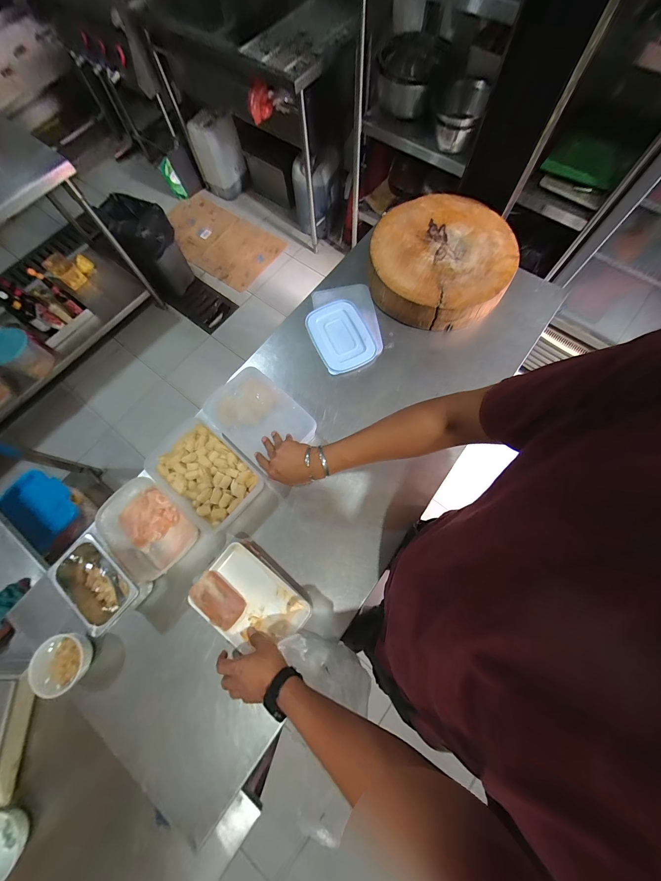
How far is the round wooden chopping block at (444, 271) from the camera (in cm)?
83.5
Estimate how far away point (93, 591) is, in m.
0.56
